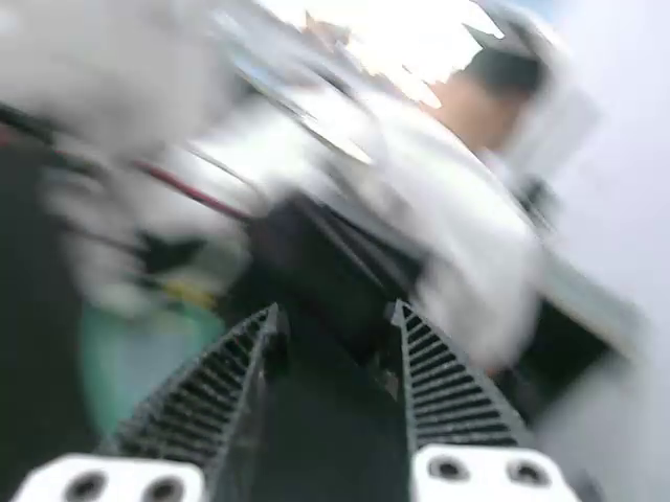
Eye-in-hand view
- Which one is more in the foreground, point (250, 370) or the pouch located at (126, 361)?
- point (250, 370)
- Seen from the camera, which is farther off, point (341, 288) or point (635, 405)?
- point (635, 405)
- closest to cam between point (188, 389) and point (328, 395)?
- point (188, 389)
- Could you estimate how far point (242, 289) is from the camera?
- approx. 57.7 cm
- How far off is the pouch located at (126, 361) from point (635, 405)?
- approx. 123.4 cm
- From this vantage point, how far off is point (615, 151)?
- approx. 134.7 cm
